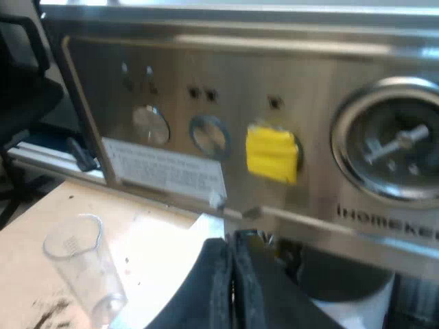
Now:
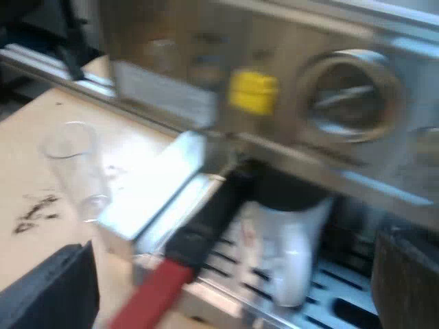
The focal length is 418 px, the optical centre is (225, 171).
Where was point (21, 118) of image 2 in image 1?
[31, 216]
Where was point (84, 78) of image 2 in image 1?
[96, 167]
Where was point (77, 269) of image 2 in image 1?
on the gripper
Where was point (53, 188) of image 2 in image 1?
[63, 292]
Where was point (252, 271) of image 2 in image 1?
out of view
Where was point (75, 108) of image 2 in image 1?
[87, 200]
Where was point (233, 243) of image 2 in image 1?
out of view
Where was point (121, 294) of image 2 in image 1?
out of view
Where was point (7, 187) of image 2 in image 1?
[14, 295]
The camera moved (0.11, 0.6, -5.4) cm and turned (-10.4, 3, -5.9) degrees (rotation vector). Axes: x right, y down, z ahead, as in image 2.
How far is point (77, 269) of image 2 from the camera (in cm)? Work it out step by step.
Match in image 1: it moves with the camera, so can't triangulate
Depth by eye ≈ 9.2 cm
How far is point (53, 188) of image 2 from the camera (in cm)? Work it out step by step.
Match in image 1: (63, 292)
Lens distortion: small
With the camera's turn undone = (63, 292) rotated by (10.4, -3, 5.9) degrees = (35, 197)
Parallax in x = 35 - 53 = -18 px
Pixels from centre = 35 - 225 = -190 px
Depth = (focal length · move right - pixels from centre · move ahead) / parallax = (418 · 0.11 - (-190) · (-5.4)) / (-18) = (45.98 - 1026) / (-18) = -980.02 / (-18) = 54.4 cm
